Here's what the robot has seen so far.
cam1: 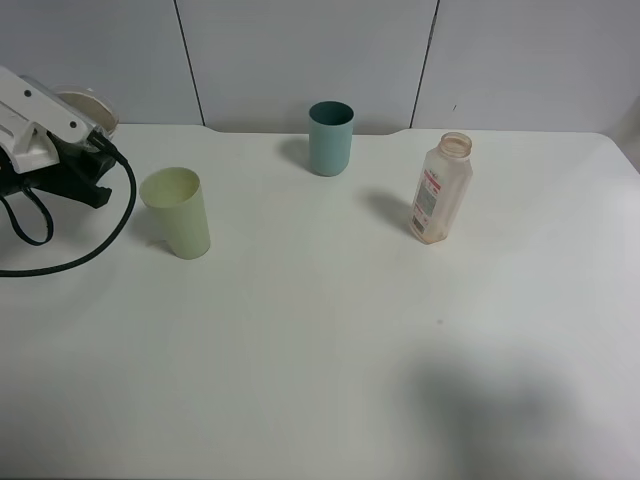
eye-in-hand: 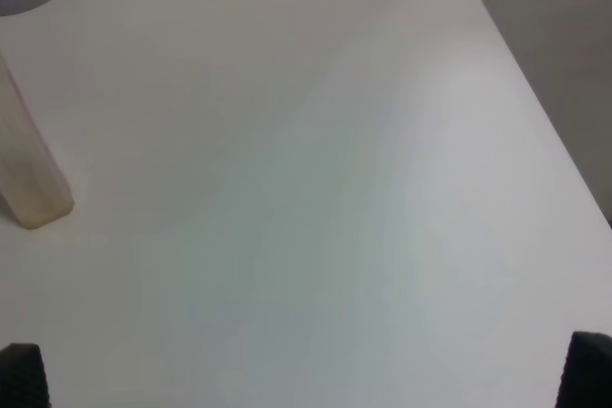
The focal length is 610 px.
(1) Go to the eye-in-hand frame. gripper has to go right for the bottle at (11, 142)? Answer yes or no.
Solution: No
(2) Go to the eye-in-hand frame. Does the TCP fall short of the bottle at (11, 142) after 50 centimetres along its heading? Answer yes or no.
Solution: No
